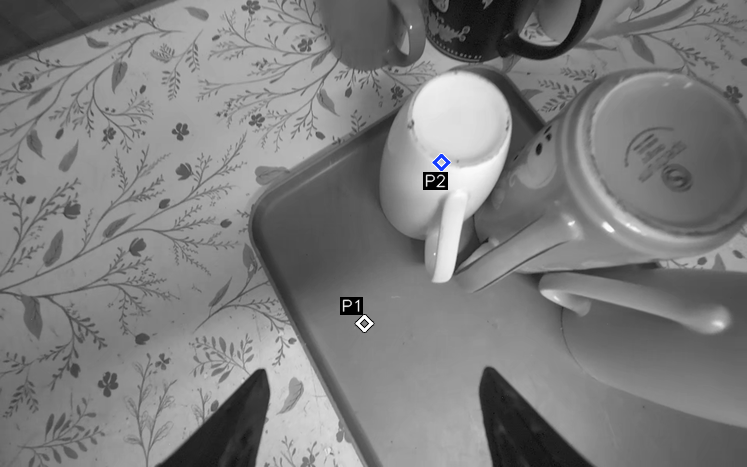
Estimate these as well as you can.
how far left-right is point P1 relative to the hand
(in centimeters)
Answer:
0.6 cm to the left
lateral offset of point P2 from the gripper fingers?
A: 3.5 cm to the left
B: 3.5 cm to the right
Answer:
B
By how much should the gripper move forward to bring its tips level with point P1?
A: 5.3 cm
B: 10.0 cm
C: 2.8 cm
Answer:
B
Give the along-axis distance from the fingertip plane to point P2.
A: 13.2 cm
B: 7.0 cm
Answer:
B
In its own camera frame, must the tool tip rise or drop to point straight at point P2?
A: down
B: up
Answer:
B
